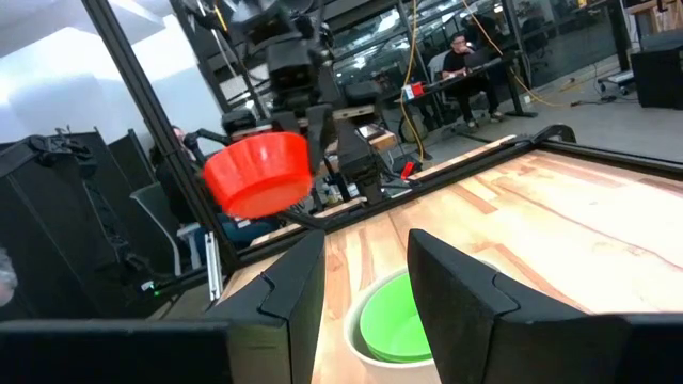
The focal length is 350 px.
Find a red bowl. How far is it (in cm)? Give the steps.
Position in the image: (257, 175)
Edge pixels: (209, 188), (307, 164)
Apparent span = √((307 − 209)² + (188 − 164)²) = 101 px
True span ≈ 10.0 cm
Distance = focal length × true span ÷ apparent span = 350 × 10.0 ÷ 101 = 34.7 cm
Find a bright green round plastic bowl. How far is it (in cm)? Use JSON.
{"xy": [392, 331], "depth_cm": 33.7}
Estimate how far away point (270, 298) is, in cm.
6.5
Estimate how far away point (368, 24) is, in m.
3.89
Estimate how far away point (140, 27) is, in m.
3.40
